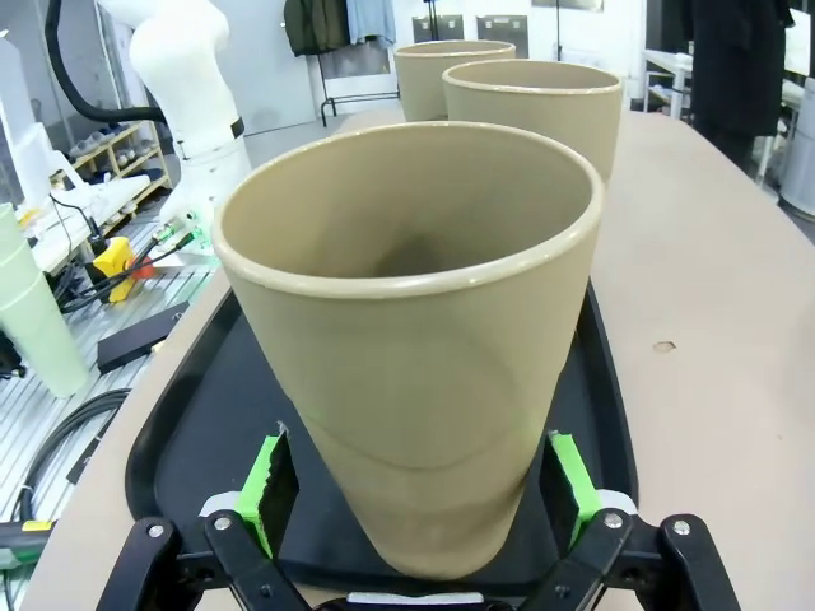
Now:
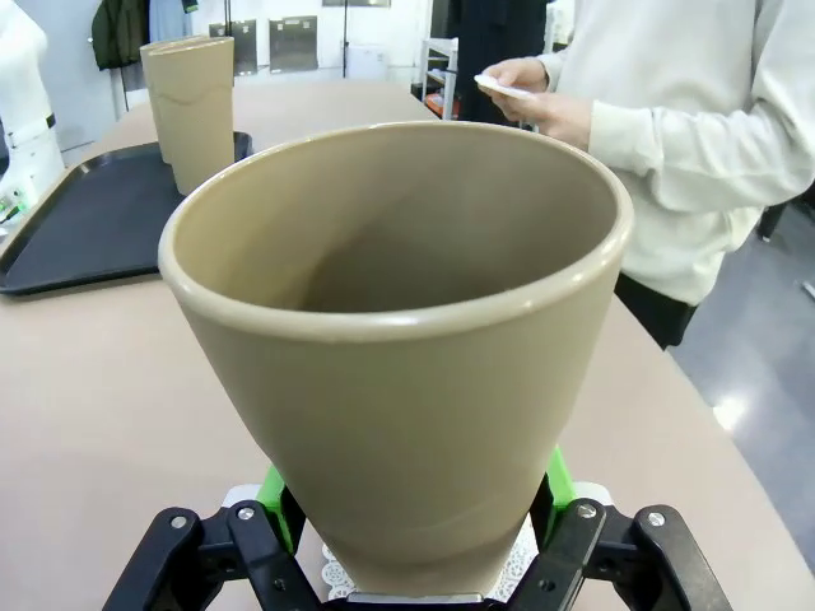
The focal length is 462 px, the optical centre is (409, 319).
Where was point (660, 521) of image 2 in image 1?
on the gripper
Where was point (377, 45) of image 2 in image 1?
[592, 51]
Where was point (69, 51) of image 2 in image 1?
[260, 35]
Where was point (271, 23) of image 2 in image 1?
[479, 20]
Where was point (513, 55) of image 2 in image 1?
[753, 82]
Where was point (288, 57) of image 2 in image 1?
hidden
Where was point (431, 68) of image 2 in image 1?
[652, 83]
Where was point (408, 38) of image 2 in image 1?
[623, 47]
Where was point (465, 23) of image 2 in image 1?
[699, 43]
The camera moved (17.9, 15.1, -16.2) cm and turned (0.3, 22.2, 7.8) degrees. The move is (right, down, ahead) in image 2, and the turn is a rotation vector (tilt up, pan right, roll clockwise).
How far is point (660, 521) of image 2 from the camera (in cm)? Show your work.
Match in image 1: it moves with the camera, so can't triangulate
Depth: about 8.4 cm
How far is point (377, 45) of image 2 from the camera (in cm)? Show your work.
Match in image 1: (592, 51)
Lens distortion: too large to triangulate
Depth: about 372.3 cm
